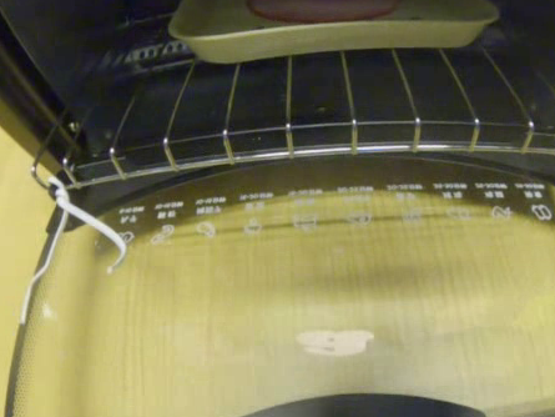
measured distance the surface at (515, 227) to the surface at (341, 411): 14.0cm
closer one (the surface at (53, 180), the surface at (14, 222)): the surface at (53, 180)
the surface at (515, 227) or the surface at (341, 411) nearer camera: the surface at (341, 411)
distance from camera to the surface at (176, 377): 15.8cm
spatial distance the surface at (474, 11) to the surface at (176, 377): 24.8cm
the surface at (474, 11) depth from viewpoint: 16.6cm
the surface at (14, 222) ↔ the surface at (543, 250) distance: 32.4cm
